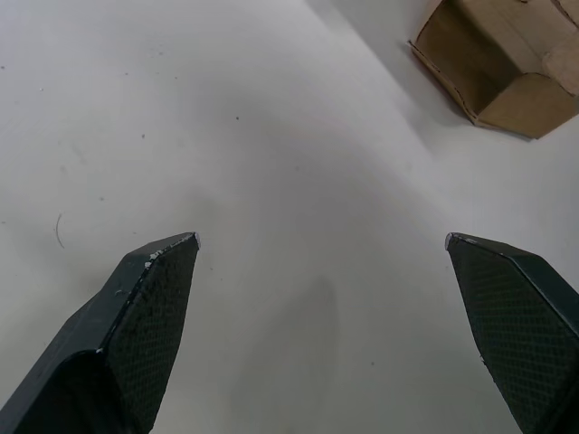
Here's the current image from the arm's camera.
1. Guess how far point (374, 23) is from the lens.
178 mm
2. distance camera point (299, 303)
113 mm
3. Hey, which is nearer the camera, point (243, 161) or point (396, 95)?
Point (243, 161)
4. How far apart, point to point, are point (243, 161) and point (299, 303)?
52 mm
